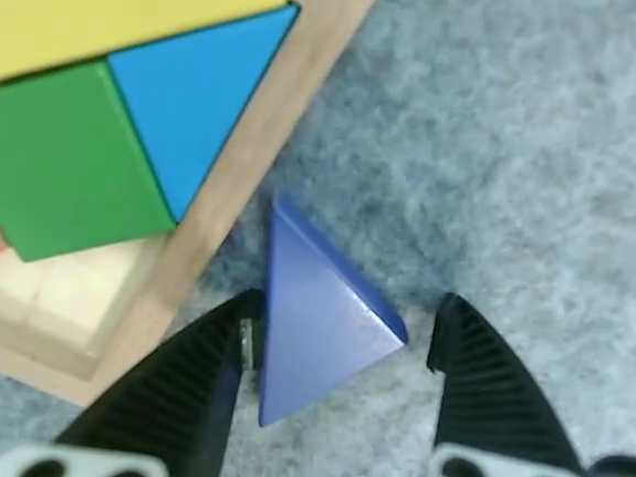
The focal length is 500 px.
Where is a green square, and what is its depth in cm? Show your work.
Pixel: (44, 144)
Endpoints: (15, 80), (86, 248)
Size in the image = sqrt((86 - 15)**2 + (248 - 80)**2) = 182 px
True size ~ 3.5 cm
Depth = focal length * true size / size in the image = 500 * 3.5 / 182 = 9.6 cm
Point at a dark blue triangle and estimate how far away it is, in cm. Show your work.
Pixel: (332, 327)
Endpoints: (266, 311), (400, 319)
Size in the image = sqrt((400 - 266)**2 + (319 - 311)**2) = 134 px
True size ~ 3.2 cm
Depth = focal length * true size / size in the image = 500 * 3.2 / 134 = 11.9 cm
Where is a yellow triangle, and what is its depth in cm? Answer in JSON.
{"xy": [14, 9], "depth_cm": 8.5}
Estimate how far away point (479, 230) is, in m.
0.112
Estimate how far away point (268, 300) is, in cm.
11.0
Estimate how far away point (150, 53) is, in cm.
8.8
